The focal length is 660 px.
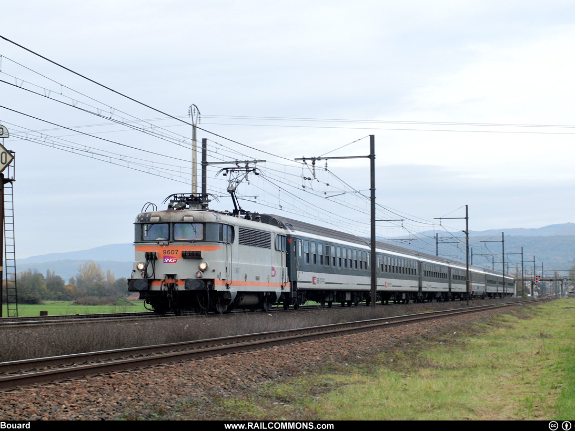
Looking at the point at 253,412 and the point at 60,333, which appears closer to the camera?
the point at 253,412

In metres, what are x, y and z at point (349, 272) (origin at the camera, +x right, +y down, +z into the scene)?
(3.46, 3.18, 37.25)

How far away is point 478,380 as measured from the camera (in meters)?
11.9

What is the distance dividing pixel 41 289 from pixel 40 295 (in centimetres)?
478

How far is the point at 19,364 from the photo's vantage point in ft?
36.0

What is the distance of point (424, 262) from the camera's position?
180ft

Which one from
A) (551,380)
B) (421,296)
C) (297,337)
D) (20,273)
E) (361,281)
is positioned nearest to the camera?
(551,380)

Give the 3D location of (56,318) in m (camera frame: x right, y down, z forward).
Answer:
(-7.51, 3.36, 21.46)

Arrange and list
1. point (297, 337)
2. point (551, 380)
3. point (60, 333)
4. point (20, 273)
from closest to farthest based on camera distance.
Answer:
point (551, 380) → point (60, 333) → point (297, 337) → point (20, 273)

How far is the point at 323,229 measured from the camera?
36.0m

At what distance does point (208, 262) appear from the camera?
70.5 feet

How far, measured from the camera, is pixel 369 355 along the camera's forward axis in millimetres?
15405

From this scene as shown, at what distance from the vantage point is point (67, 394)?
29.2 feet

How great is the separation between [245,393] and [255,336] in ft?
23.5

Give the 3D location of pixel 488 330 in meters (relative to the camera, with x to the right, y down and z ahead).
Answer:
(7.53, 4.30, 24.81)

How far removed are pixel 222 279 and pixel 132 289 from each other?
293cm

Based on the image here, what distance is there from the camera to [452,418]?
28.1 feet

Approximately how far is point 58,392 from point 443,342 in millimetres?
12930

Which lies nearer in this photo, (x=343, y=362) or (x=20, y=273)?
(x=343, y=362)

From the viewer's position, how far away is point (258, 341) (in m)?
15.7

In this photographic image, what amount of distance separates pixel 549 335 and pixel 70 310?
24.2m

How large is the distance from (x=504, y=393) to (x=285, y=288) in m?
17.8

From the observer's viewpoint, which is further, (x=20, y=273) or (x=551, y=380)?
(x=20, y=273)
